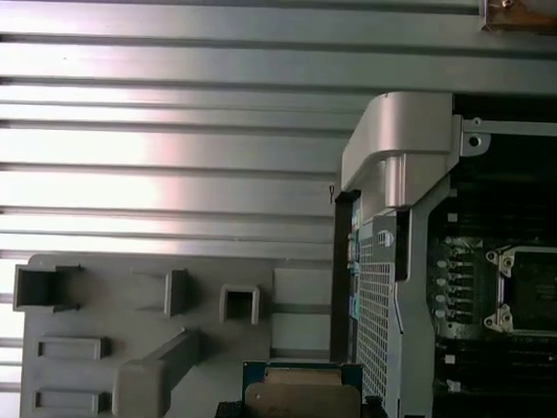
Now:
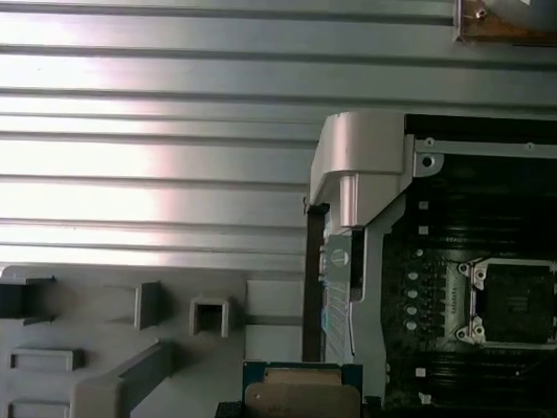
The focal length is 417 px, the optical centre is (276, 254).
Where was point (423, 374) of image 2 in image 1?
[452, 361]
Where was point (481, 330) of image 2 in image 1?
[509, 318]
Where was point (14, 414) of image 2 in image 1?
[41, 402]
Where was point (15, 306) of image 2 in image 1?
[41, 294]
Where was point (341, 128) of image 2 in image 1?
[388, 108]
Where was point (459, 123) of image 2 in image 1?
[506, 102]
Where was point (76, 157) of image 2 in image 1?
[102, 146]
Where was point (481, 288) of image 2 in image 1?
[508, 276]
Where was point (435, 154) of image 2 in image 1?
[481, 134]
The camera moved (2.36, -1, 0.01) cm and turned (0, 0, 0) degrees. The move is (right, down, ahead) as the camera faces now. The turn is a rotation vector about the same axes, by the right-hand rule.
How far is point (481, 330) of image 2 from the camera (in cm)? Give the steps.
Match in image 1: (509, 318)
Lens distortion: small
Without the rotation = (509, 318) rotated by (0, 0, 0) degrees = (509, 318)
Disparity in x = 509 - 481 = 28 px
Pixels from centre = 509 - 276 = 233 px
Depth = (focal length × move right - pixels from centre × move ahead) / disparity = (417 × 2.36 - 233 × 0.01) / 28 = (984.12 - 2.33) / 28 = 981.79 / 28 = 35.1 cm
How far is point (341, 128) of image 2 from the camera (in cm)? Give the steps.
Match in image 1: (388, 108)
Lens distortion: small
Without the rotation = (388, 108) rotated by (0, 0, 0) degrees = (388, 108)
Disparity in x = 388 - 341 = 47 px
Pixels from centre = 388 - 276 = 112 px
Depth = (focal length × move right - pixels from centre × move ahead) / disparity = (417 × 2.36 - 112 × 0.01) / 47 = (984.12 - 1.12) / 47 = 983 / 47 = 20.9 cm
